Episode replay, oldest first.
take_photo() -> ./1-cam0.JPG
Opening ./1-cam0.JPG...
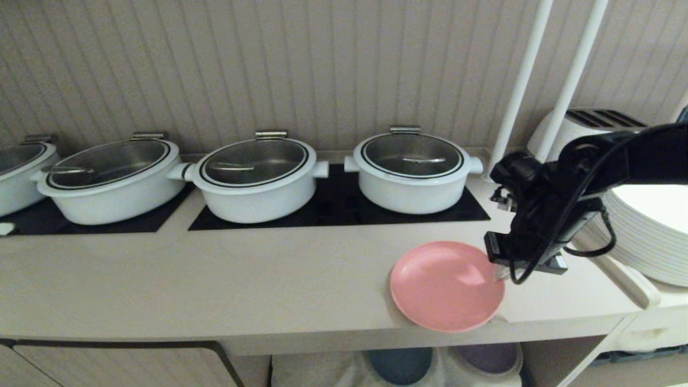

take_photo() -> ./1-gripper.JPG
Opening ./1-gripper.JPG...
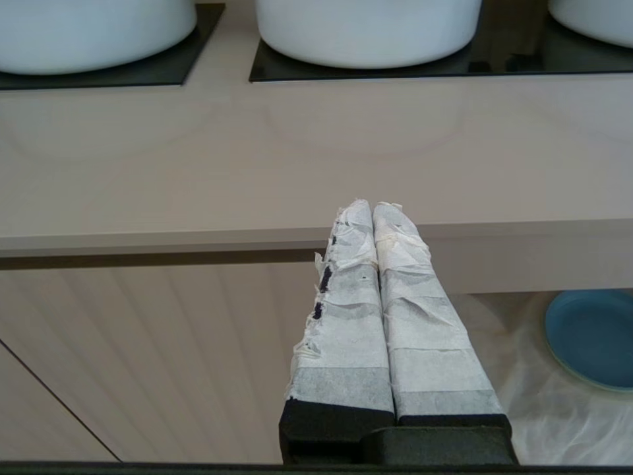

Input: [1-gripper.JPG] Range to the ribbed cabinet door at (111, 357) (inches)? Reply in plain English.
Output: Around 18in.
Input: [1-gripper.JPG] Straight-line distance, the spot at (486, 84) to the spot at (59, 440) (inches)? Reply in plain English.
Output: 29in or so.
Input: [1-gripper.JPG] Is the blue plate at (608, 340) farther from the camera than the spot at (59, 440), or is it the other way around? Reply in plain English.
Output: The blue plate at (608, 340) is farther.
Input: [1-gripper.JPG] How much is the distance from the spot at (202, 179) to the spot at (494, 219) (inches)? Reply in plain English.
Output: That's roughly 10in.
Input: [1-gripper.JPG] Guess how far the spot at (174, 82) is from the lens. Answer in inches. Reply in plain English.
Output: Close to 21in.
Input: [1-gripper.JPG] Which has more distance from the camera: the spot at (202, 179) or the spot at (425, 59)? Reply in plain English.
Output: The spot at (425, 59) lies farther out.
